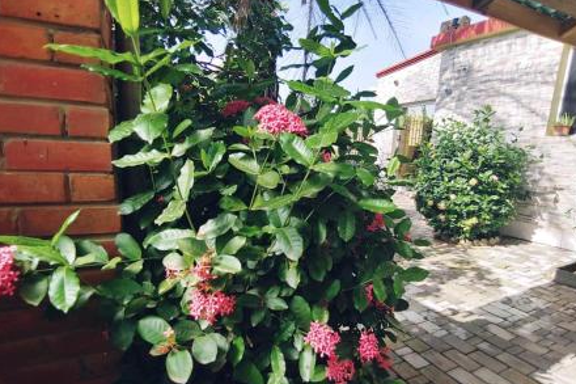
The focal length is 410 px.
Give me the longest visible dimension of the green leaf @ column 140, row 159. 98 mm
Can you tell how far the red brick @ column 39, row 350 is from the camera? 791 mm
Which is nearer in depth, the green leaf @ column 140, row 159 or the paving stone @ column 469, row 380? the green leaf
